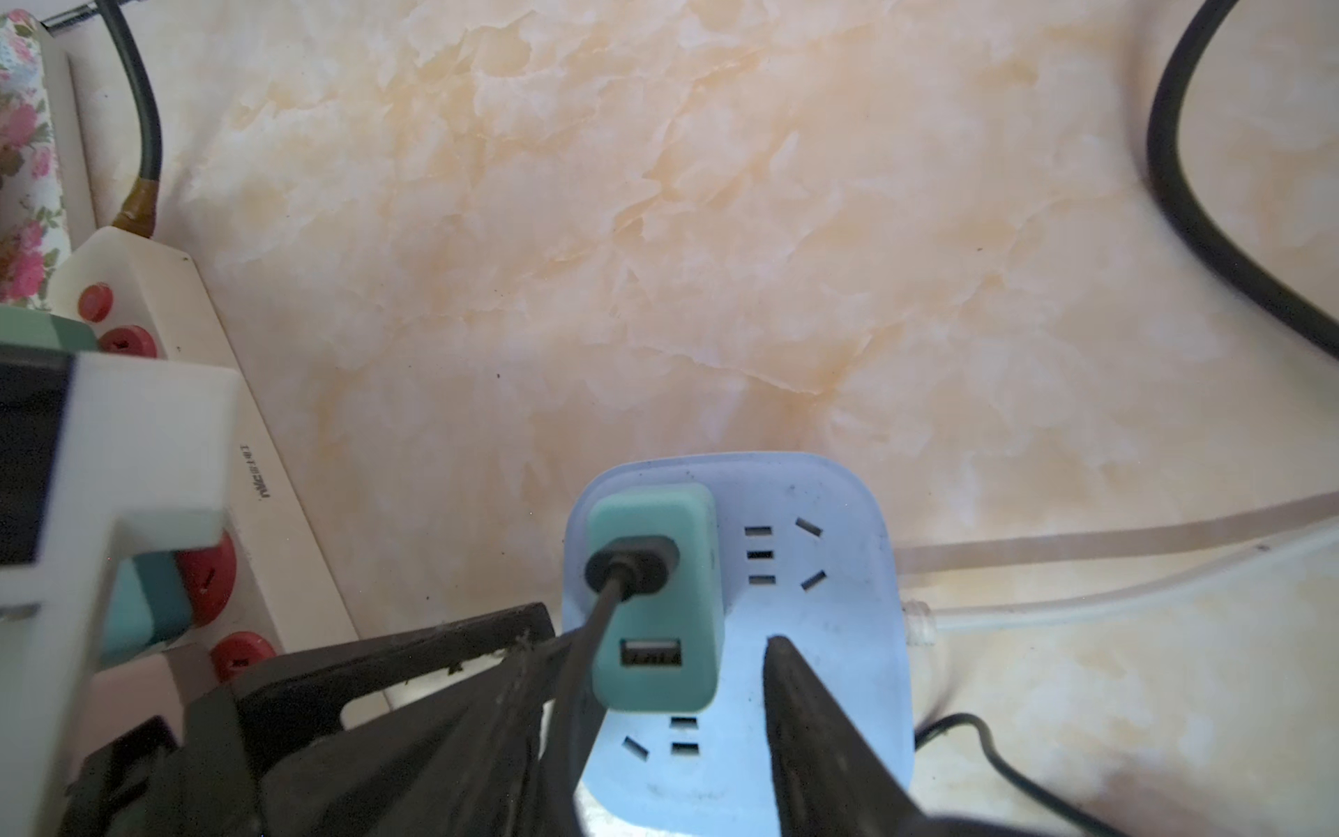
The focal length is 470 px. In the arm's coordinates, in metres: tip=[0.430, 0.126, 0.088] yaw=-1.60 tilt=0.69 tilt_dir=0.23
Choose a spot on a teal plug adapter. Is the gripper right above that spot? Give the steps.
Teal plug adapter: pixel (685, 608)
Going straight down, the gripper lands at: (656, 669)
Offset right in the picture ≈ 0.006 m
Offset up in the picture ≈ 0.012 m
Picture right, in the arm's axes = (cos(yaw), sin(yaw)) = (cos(-1.60), sin(-1.60)) = (-0.029, -1.000)
Picture up, in the arm's axes = (-sin(yaw), cos(yaw)) = (1.000, -0.029)
Move = offset right × picture right + offset up × picture up = 0.006 × (-0.029, -1.000) + 0.012 × (1.000, -0.029) = (0.012, -0.006) m
New position = tip + move = (0.430, 0.126) + (0.012, -0.006) = (0.442, 0.120) m
Length of the move = √(0.012² + (-0.006)²) = 0.013 m
Lined up (within 0.02 m)? 0.013 < 0.02, so yes
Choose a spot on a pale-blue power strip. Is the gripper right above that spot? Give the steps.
Pale-blue power strip: pixel (806, 550)
Going straight down, the gripper lands at: (656, 669)
Offset right in the picture ≈ 0.034 m
Offset up in the picture ≈ 0.020 m
Picture right, in the arm's axes = (cos(yaw), sin(yaw)) = (cos(-1.60), sin(-1.60)) = (-0.029, -1.000)
Picture up, in the arm's axes = (-sin(yaw), cos(yaw)) = (1.000, -0.029)
Move = offset right × picture right + offset up × picture up = 0.034 × (-0.029, -1.000) + 0.020 × (1.000, -0.029) = (0.019, -0.035) m
New position = tip + move = (0.430, 0.126) + (0.019, -0.035) = (0.449, 0.091) m
Length of the move = √(0.019² + (-0.035)²) = 0.040 m
Lined up (within 0.02 m)? 0.040 ≥ 0.02, so no
